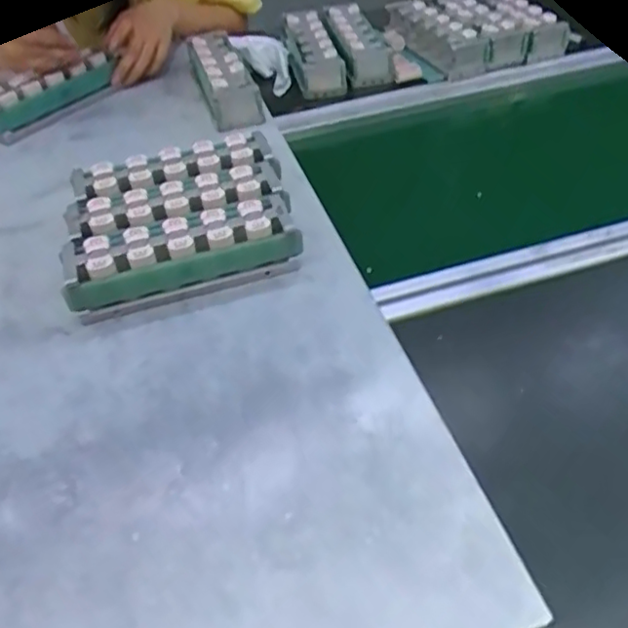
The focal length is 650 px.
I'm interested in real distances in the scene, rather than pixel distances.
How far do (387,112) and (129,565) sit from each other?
677 millimetres

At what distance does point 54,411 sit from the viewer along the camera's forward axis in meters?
0.472

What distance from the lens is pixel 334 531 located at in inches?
15.79

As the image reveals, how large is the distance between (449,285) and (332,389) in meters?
0.173

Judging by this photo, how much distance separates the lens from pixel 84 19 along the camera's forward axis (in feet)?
3.647

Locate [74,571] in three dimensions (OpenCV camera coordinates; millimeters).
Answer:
(-141, 152, 385)

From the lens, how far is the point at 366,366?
50.5 cm

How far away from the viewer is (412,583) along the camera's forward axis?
374mm

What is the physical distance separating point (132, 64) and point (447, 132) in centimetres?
45.8

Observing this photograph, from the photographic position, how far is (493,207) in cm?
103.0

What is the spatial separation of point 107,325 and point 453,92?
0.610 metres

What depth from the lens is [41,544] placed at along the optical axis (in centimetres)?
40.6

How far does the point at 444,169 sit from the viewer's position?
3.132 ft

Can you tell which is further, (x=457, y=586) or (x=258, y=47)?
(x=258, y=47)

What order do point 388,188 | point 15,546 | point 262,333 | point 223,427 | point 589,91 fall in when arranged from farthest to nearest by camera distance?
point 589,91 > point 388,188 > point 262,333 > point 223,427 > point 15,546

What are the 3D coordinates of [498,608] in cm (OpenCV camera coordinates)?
(10.1, 16.0, 35.6)

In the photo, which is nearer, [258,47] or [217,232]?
[217,232]

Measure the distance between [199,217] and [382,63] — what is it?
1.554 feet

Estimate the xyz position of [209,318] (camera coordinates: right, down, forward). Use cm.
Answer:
(-8.7, 0.4, 54.5)

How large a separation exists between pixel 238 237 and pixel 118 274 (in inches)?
4.10

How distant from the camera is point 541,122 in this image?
100.3cm

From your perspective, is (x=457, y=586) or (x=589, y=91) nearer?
(x=457, y=586)

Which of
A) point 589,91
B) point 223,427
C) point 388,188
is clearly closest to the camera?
point 223,427
